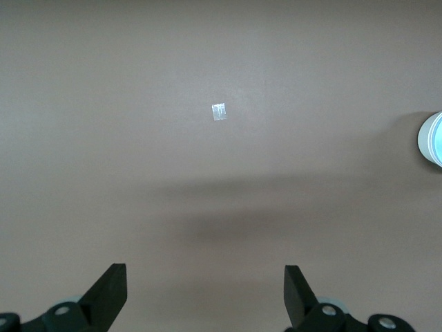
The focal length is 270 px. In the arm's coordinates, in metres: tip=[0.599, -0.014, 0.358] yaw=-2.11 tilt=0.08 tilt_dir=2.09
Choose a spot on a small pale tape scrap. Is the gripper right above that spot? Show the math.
Small pale tape scrap: pixel (219, 111)
Where the gripper would land: (225, 171)
Gap right in the picture ~ -0.009 m
Gap up in the picture ~ 0.116 m
Picture right, in the arm's axes = (cos(yaw), sin(yaw)) = (cos(-2.11), sin(-2.11)) = (-0.513, -0.858)
Picture up, in the arm's axes = (-sin(yaw), cos(yaw)) = (0.858, -0.513)
Move = gap right * picture right + gap up * picture up = -0.009 * (-0.513, -0.858) + 0.116 * (0.858, -0.513) = (0.104, -0.052) m
New position = tip + move = (0.599, -0.014) + (0.104, -0.052) = (0.703, -0.066) m
Length of the move = sqrt(0.104**2 + (-0.052)**2) = 0.116 m
Lined up (within 0.02 m)? 0.116 >= 0.02, so no
